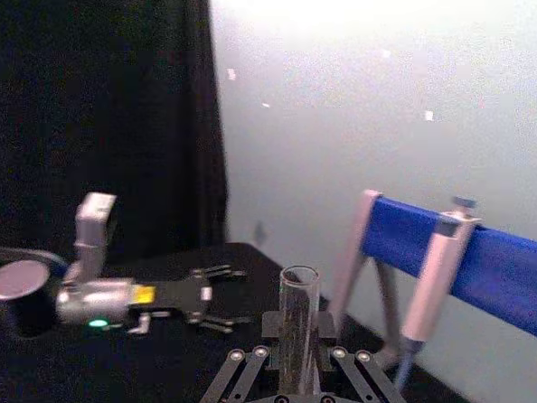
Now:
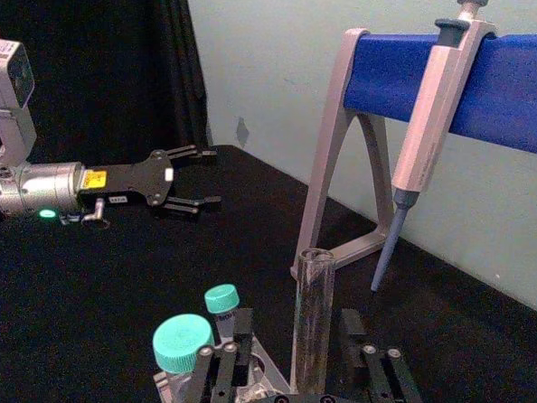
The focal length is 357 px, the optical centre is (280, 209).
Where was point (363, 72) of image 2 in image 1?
[379, 227]
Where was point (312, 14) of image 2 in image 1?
[332, 156]
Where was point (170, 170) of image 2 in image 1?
[207, 289]
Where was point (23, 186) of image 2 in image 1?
[84, 299]
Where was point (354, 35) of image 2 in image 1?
[371, 196]
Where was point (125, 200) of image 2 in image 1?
[166, 314]
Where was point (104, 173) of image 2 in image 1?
[152, 289]
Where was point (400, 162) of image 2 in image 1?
[408, 314]
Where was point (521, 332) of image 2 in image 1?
out of view
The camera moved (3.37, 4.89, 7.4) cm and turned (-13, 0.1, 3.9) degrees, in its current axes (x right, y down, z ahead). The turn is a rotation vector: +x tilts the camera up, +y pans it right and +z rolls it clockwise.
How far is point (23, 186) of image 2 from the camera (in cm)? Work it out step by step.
In image 1: (84, 299)
Lens distortion: small
With the camera's turn undone = (84, 299) rotated by (13, -0.1, -3.9) degrees = (94, 229)
Parallax in x = 94 − 23 = 71 px
Pixels from centre = 94 − 280 = -186 px
Depth = (focal length × move right − pixels from centre × move ahead) / parallax = (357 × 3.37 − (-186) × 7.4) / 71 = (1203.09 − (-1376.4)) / 71 = 2579.49 / 71 = 36.3 cm
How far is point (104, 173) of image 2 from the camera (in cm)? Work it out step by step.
In image 1: (152, 289)
Lens distortion: small
With the camera's turn undone = (152, 289) rotated by (13, -0.1, -3.9) degrees = (158, 215)
Parallax in x = 158 − 104 = 54 px
Pixels from centre = 158 − 280 = -122 px
Depth = (focal length × move right − pixels from centre × move ahead) / parallax = (357 × 3.37 − (-122) × 7.4) / 54 = (1203.09 − (-902.8)) / 54 = 2105.89 / 54 = 39.0 cm
